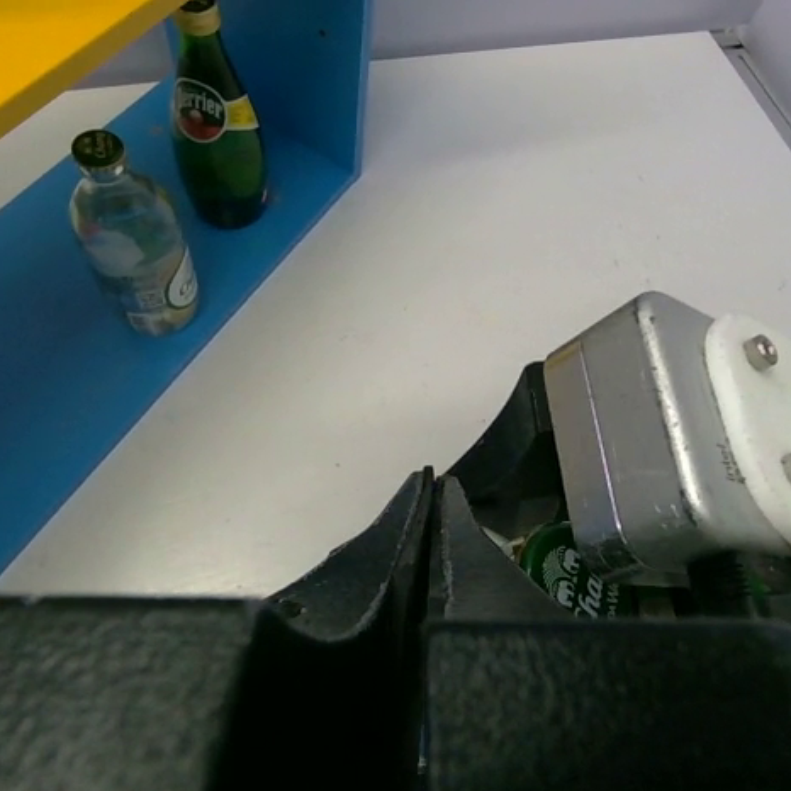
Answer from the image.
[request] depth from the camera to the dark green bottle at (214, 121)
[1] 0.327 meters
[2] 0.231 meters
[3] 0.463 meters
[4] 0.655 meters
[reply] 3
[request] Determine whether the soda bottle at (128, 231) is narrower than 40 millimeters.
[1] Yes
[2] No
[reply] 2
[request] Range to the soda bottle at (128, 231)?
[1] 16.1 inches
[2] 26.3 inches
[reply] 1
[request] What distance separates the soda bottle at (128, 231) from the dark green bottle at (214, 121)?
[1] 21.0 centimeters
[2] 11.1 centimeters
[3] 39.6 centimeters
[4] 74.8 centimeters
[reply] 2
